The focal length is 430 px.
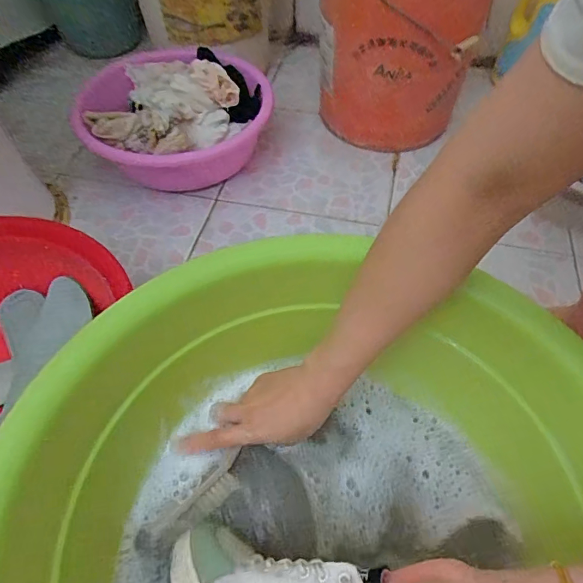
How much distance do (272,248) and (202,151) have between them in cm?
33.4

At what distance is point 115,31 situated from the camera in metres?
0.913

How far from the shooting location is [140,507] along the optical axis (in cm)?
41.6

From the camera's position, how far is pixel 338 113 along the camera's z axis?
80.4 cm

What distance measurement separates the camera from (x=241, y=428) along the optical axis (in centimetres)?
42.9

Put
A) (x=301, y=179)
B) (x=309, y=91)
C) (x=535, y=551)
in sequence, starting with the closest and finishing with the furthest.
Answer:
(x=535, y=551)
(x=301, y=179)
(x=309, y=91)

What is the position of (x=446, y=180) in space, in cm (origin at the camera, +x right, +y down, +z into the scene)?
(10.9, -7.8, 30.0)

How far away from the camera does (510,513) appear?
41.2 centimetres

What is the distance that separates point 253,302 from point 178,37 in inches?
25.06

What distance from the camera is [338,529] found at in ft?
1.372

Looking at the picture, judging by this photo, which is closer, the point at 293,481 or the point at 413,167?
the point at 293,481

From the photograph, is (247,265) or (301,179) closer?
(247,265)

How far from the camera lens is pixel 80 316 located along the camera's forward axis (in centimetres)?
53.3

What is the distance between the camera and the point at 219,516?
416mm

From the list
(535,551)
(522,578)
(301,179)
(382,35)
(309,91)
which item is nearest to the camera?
(522,578)

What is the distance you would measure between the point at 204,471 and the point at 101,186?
54.4cm

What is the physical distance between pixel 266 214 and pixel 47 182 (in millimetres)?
391

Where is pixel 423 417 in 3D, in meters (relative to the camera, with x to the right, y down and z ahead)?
(0.151, 0.144, 0.484)

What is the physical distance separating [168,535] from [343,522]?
0.167 m

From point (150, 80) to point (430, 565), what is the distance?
0.811m

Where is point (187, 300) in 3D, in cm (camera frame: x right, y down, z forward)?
(-9.6, 0.8, 40.1)

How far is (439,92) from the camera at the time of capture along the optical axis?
0.760 meters
